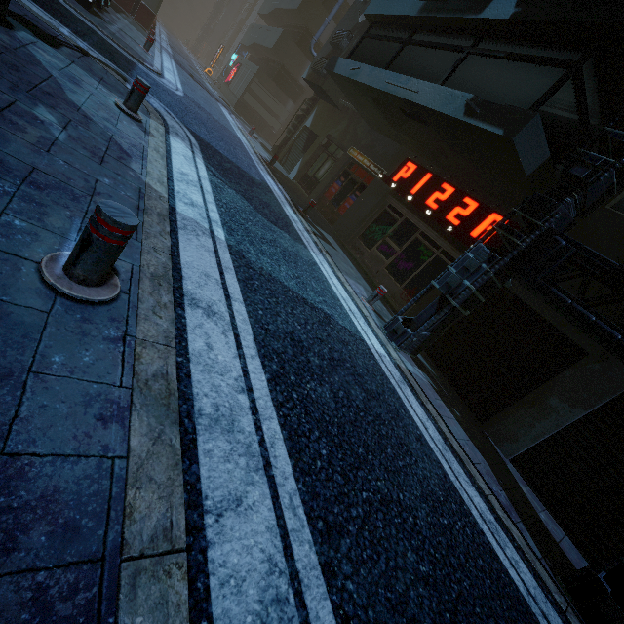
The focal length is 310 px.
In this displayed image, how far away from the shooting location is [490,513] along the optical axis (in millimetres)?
4152

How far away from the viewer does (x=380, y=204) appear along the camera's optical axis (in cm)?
1157

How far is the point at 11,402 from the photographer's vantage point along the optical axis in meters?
1.39

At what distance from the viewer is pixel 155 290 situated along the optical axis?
2.57 meters

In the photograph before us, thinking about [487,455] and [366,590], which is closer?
[366,590]

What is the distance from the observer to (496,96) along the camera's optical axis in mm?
6258

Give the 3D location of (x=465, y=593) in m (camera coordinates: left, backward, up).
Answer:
(-1.28, -2.60, -2.34)

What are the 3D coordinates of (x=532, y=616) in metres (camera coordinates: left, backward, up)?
(-2.15, -3.04, -2.97)

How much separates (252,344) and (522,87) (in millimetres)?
7101

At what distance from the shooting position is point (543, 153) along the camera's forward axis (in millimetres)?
5758

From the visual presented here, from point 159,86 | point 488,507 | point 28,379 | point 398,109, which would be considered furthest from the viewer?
point 398,109

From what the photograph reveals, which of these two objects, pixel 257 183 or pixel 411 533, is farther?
pixel 257 183

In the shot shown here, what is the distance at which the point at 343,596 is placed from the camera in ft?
5.99

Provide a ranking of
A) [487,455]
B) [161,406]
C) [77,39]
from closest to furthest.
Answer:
1. [161,406]
2. [487,455]
3. [77,39]

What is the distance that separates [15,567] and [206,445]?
945mm

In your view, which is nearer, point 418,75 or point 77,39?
point 77,39

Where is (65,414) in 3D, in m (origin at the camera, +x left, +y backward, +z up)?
(1.18, -1.50, -0.49)

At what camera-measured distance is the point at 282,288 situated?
4637mm

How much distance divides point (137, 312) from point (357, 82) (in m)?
10.5

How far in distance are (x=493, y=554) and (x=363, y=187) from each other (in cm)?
1196

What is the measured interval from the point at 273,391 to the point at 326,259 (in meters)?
6.09

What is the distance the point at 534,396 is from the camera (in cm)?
638

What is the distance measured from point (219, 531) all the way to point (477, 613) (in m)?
2.39
